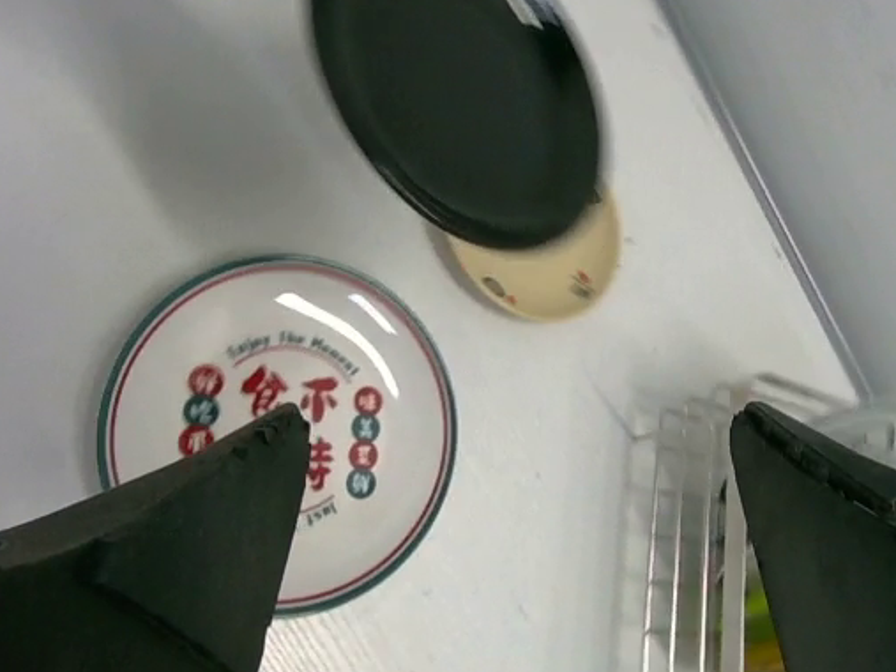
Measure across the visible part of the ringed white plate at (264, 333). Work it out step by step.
Real size ≈ 17.5 cm
Opposite edges: (146, 316), (432, 522)
Size in the image = √((432 - 146)² + (522 - 316)²) = 352 px
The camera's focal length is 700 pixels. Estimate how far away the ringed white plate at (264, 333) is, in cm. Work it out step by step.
Depth = focal length × real size / size in the image = 700 × 17.5 / 352 = 34.8 cm
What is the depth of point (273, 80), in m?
0.390
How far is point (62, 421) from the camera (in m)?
0.299
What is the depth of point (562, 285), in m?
0.479
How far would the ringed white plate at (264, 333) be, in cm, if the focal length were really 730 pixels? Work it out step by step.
Depth = focal length × real size / size in the image = 730 × 17.5 / 352 = 36.3 cm
